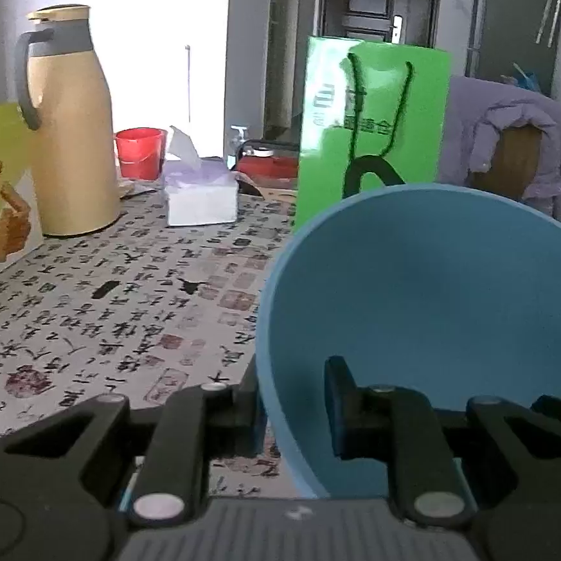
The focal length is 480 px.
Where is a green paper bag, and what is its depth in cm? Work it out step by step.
Position in the image: (389, 143)
Opposite edges: (302, 132), (440, 143)
Span in pixels = √((440 − 302)² + (143 − 132)²) = 138 px
Physical span ≈ 17.9 cm
Depth = focal length × physical span / span in pixels = 480 × 17.9 / 138 = 62.3 cm
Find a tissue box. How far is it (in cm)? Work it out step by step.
Position in the image: (200, 195)
Opposite edges: (165, 194), (237, 190)
Span in pixels = √((237 − 165)² + (194 − 190)²) = 72 px
Physical span ≈ 10.6 cm
Depth = focal length × physical span / span in pixels = 480 × 10.6 / 72 = 70.7 cm
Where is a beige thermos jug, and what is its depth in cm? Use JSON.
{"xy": [61, 82], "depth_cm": 56.3}
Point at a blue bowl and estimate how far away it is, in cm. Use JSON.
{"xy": [454, 294], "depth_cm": 20.9}
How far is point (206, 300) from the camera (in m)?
0.542
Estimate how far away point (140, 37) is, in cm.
287.6
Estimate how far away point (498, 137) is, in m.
1.205
